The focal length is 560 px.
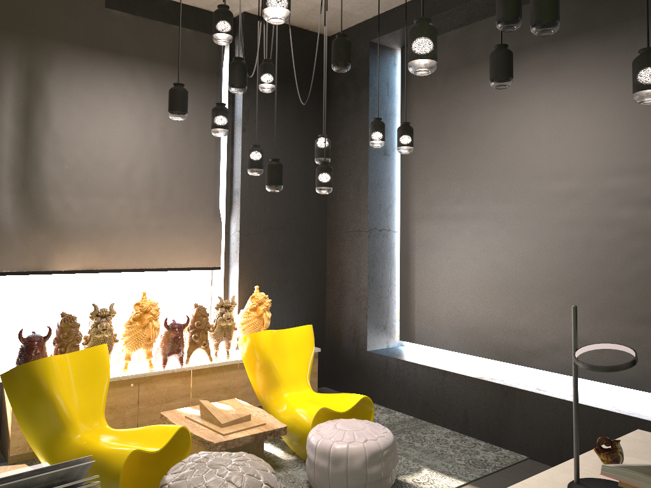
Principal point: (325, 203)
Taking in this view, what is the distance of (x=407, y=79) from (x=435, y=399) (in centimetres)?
324

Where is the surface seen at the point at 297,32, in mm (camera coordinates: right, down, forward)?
(-303, -1868, 6157)

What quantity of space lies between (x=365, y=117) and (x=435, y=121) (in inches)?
28.7

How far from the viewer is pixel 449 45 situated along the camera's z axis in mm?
5577

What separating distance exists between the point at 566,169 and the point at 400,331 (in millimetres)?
2417

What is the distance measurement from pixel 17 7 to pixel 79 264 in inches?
86.5

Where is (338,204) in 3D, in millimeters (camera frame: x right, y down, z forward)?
(143, 11, 6154)

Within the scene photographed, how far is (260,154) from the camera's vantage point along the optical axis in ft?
14.0

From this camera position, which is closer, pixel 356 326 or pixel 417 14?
pixel 417 14

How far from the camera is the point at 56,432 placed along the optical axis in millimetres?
3406

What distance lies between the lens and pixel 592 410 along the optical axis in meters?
3.87

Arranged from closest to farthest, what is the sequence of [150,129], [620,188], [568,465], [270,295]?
1. [568,465]
2. [620,188]
3. [150,129]
4. [270,295]

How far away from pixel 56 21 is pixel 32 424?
3.27 m

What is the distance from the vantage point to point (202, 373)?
4884 mm

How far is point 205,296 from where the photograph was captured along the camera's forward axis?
5909 millimetres

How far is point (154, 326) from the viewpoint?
178 inches

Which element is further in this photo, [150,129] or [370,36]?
[370,36]

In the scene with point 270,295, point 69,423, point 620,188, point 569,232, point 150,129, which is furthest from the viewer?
point 270,295

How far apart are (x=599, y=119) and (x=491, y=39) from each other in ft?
4.36

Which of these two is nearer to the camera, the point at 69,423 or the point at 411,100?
the point at 69,423

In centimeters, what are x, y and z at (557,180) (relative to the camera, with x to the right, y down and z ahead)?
(191, -19, 461)

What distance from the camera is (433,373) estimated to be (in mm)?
4988

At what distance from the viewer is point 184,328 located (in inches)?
186
